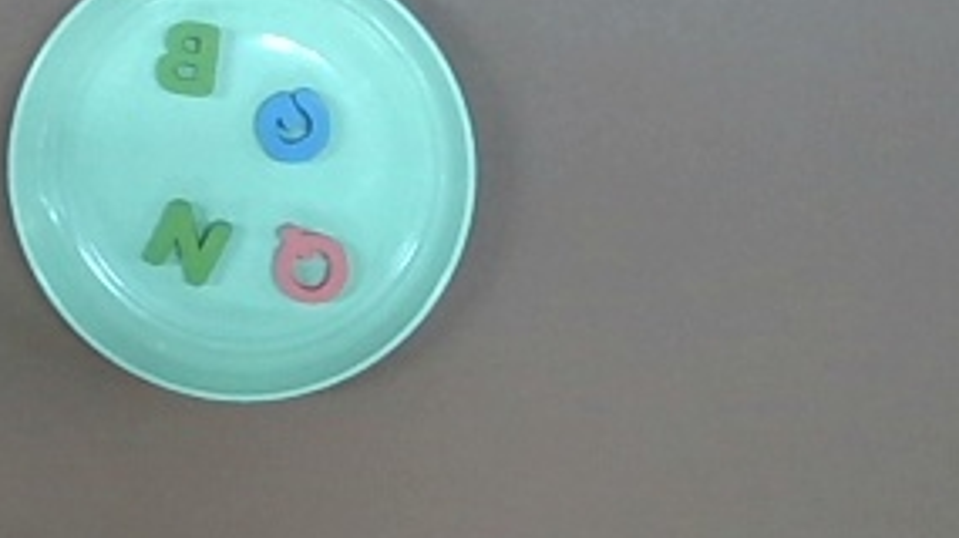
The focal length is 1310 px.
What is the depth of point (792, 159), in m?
0.576
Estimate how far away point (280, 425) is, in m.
0.601
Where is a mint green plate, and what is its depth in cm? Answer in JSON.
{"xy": [243, 159], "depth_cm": 57.4}
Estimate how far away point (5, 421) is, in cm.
60.2
